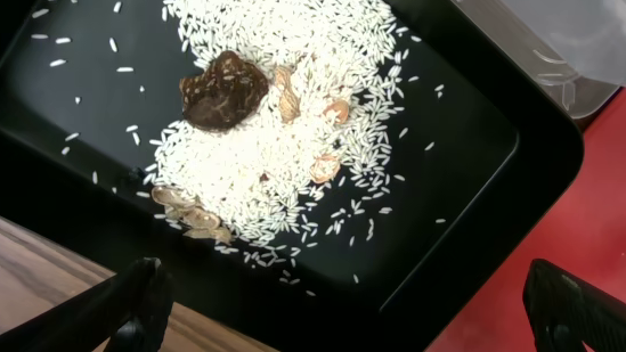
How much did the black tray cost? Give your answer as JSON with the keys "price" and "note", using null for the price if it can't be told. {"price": null, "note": "The photo doesn't show what the tray cost, so I can't tell."}
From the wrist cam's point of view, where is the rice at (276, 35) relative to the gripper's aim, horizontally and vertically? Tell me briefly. Translate 36 millimetres left and 41 millimetres up.
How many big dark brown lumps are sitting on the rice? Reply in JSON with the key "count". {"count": 1}
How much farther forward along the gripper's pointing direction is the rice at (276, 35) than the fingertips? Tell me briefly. 121 millimetres along the approach axis.
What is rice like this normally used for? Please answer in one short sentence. It is normally cooked and eaten as food.
